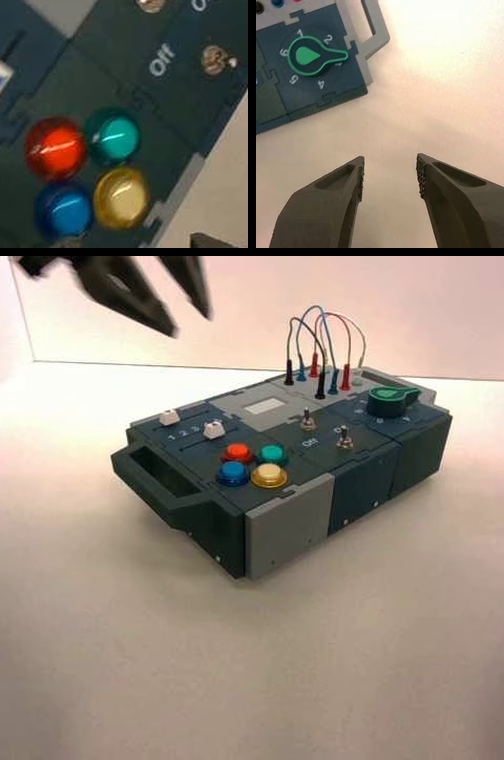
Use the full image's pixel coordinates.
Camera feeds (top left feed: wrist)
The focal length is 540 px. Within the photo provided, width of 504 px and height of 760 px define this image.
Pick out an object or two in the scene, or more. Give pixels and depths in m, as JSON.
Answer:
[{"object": "blue button", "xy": [62, 210], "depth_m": 0.265}]

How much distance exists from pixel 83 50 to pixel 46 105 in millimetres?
36

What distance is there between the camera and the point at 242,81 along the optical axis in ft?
1.089

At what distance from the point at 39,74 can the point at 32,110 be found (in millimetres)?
18

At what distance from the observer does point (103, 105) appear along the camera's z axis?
11.24 inches

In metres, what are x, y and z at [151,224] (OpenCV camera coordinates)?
(0.015, 0.057, 0.301)

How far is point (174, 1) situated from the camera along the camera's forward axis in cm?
30.7

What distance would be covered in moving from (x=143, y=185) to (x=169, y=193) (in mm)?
23

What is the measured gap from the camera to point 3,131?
259 mm

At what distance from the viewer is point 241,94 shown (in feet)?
1.088

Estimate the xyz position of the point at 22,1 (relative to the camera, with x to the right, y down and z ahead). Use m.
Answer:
(-0.050, -0.059, 0.264)

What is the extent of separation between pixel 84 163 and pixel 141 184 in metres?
0.034

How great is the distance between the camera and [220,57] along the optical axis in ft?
1.050

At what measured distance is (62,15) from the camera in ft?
0.899

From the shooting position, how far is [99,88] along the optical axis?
284mm
